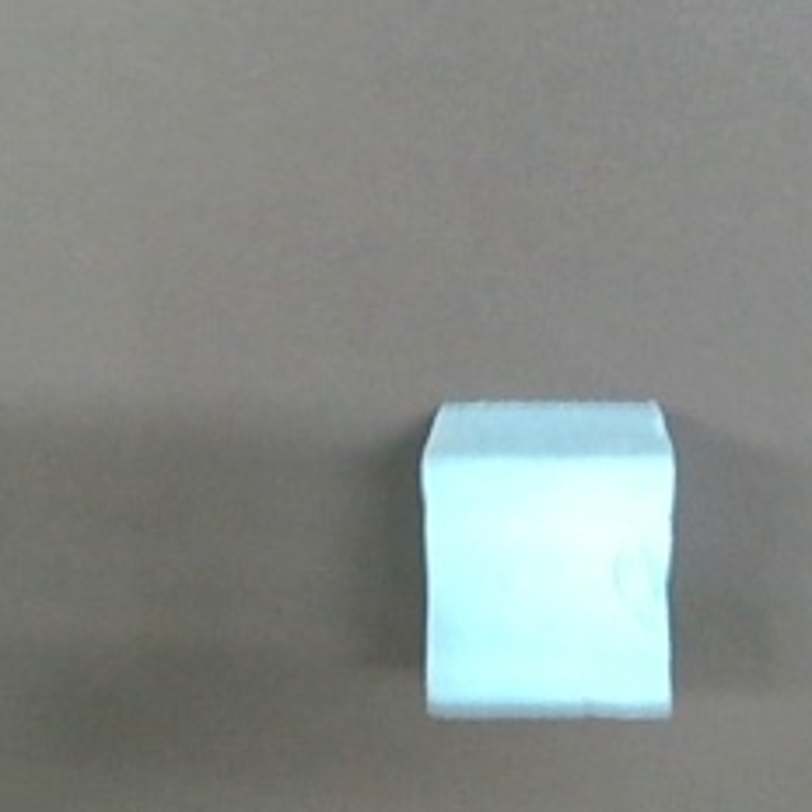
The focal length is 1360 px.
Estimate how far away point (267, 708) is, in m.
0.40
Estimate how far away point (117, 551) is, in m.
0.40
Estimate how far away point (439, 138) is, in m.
0.36
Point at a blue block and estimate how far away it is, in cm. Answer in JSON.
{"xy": [544, 495], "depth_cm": 31.3}
